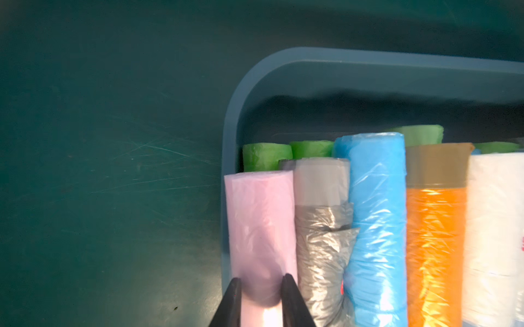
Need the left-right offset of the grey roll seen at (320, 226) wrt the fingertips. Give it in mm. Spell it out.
Right thirty-five millimetres.
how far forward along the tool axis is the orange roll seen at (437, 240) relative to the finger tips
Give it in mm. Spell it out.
Twenty-six millimetres.
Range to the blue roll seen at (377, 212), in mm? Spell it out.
One hundred twelve millimetres.
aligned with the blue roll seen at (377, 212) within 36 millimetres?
No.
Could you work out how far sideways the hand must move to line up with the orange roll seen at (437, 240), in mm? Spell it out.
Right one hundred sixteen millimetres.
